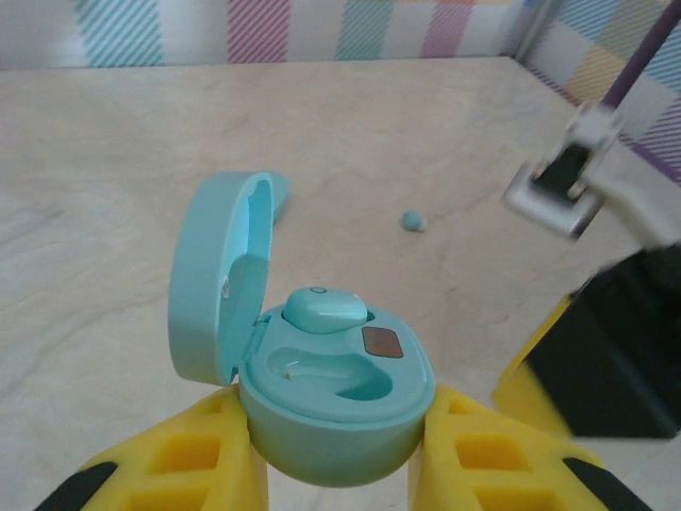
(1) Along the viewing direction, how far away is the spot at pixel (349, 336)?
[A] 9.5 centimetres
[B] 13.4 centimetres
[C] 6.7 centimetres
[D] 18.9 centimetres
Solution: [A]
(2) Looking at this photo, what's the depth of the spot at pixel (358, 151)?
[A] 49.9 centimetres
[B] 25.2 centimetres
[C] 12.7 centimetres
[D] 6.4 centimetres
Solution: [A]
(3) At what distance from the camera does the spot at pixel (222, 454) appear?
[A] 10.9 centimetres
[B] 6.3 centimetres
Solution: [B]
